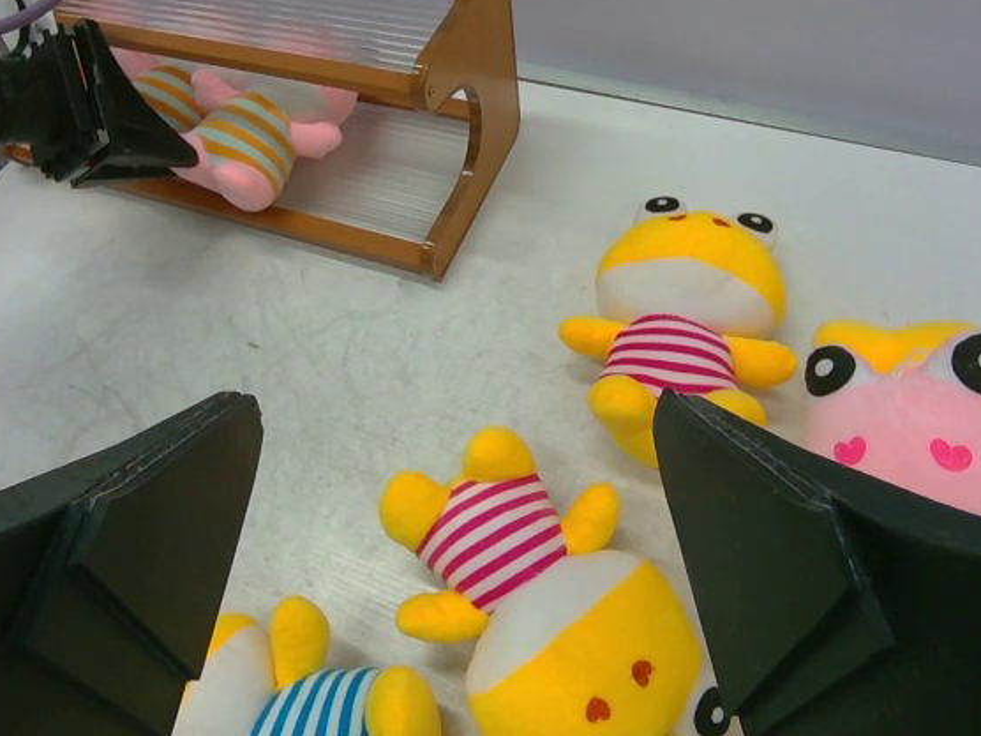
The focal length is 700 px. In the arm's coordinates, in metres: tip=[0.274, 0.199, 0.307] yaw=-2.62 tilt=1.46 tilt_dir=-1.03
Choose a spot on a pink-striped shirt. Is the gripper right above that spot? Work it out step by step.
Pink-striped shirt: at (493, 540)
Spot straight below the gripper: (528, 608)
Error right in the image ≈ -0.018 m
Error up in the image ≈ 0.036 m
Image right, in the arm's axes = (cos(yaw), sin(yaw)) = (cos(-2.62), sin(-2.62)) = (-0.867, -0.498)
Image up, in the arm's axes = (-sin(yaw), cos(yaw)) = (0.498, -0.867)
Move = error right × image right + error up × image up = -0.018 × (-0.867, -0.498) + 0.036 × (0.498, -0.867) = (0.034, -0.022) m
Target = tip + move = (0.274, 0.199) + (0.034, -0.022) = (0.308, 0.177) m
Distance to move = √(0.034² + (-0.022)²) = 0.040 m
Lined up (within 0.02 m)? 0.040 ≥ 0.02, so no
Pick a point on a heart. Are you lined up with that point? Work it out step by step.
Heart: at (854, 449)
Spot straight below the gripper: (528, 608)
Error right in the image ≈ 0.155 m
Error up in the image ≈ 0.054 m
Image right, in the arm's axes = (cos(yaw), sin(yaw)) = (cos(-2.62), sin(-2.62)) = (-0.867, -0.498)
Image up, in the arm's axes = (-sin(yaw), cos(yaw)) = (0.498, -0.867)
Move = error right × image right + error up × image up = 0.155 × (-0.867, -0.498) + 0.054 × (0.498, -0.867) = (-0.107, -0.124) m
Target = tip + move = (0.274, 0.199) + (-0.107, -0.124) = (0.167, 0.075) m
Distance to move = √((-0.107)² + (-0.124)²) = 0.164 m
Lined up (within 0.02 m)? 0.164 ≥ 0.02, so no
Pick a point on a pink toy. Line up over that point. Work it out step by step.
Pink toy: at (913, 405)
Spot straight below the gripper: (528, 608)
Error right in the image ≈ 0.181 m
Error up in the image ≈ 0.068 m
Image right, in the arm's axes = (cos(yaw), sin(yaw)) = (cos(-2.62), sin(-2.62)) = (-0.867, -0.498)
Image up, in the arm's axes = (-sin(yaw), cos(yaw)) = (0.498, -0.867)
Move = error right × image right + error up × image up = 0.181 × (-0.867, -0.498) + 0.068 × (0.498, -0.867) = (-0.123, -0.149) m
Target = tip + move = (0.274, 0.199) + (-0.123, -0.149) = (0.151, 0.050) m
Distance to move = √((-0.123)² + (-0.149)²) = 0.193 m
Lined up before the move (within 0.02 m)? 0.193 ≥ 0.02, so no
